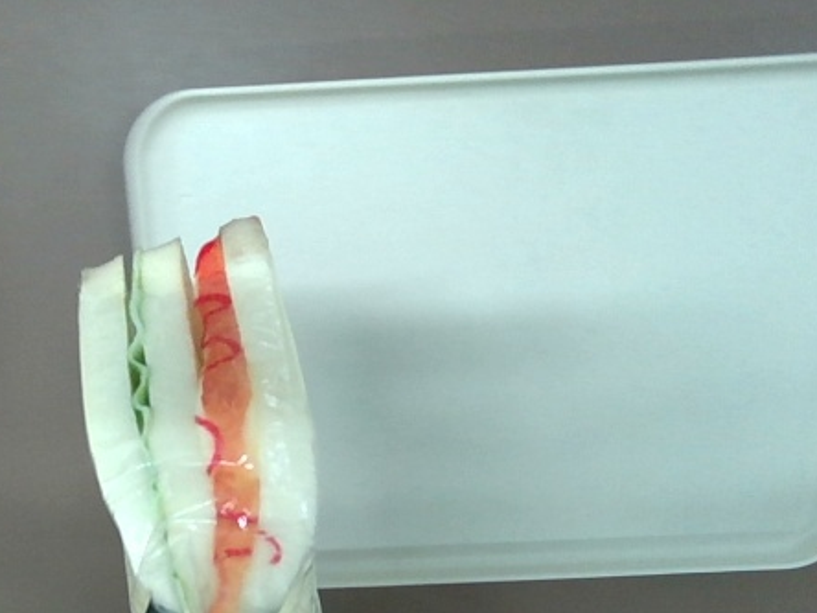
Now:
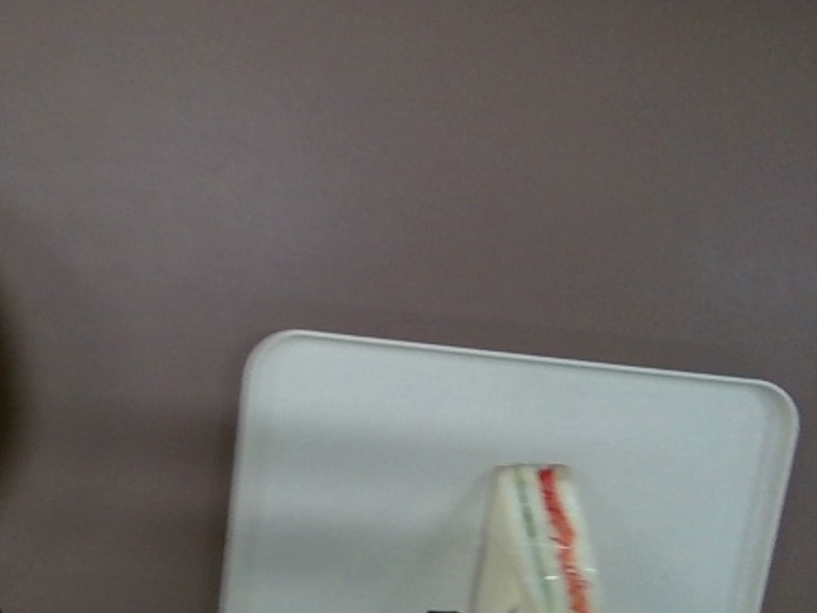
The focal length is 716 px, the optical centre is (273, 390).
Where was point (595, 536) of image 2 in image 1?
[638, 318]
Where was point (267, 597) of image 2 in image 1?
hidden
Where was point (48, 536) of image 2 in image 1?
out of view
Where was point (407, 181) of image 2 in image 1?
out of view
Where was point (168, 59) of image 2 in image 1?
out of view
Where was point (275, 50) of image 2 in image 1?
out of view
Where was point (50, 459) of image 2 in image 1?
out of view
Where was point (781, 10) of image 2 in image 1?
out of view
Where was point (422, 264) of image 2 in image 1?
out of view
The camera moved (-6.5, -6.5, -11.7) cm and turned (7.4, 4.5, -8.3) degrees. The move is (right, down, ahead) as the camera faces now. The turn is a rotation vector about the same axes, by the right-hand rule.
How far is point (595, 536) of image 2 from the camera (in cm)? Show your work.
Match in image 1: (638, 318)
Lens distortion: small
With the camera's turn undone = (638, 318) rotated by (-7.4, -4.5, 8.3) degrees = (570, 459)
Disparity in y = 459 - 536 = -77 px
Pixels from centre = 459 - 390 = 69 px
Depth = (focal length * move down - pixels from centre * move ahead) / disparity = (716 * (-6.5) - 69 * (-11.7)) / (-77) = (-4654 - (-807.3)) / (-77) = -3846.7 / (-77) = 50.0 cm
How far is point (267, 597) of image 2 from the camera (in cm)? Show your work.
Match in image 1: hidden, so can't triangulate
Depth by eye: about 49.4 cm
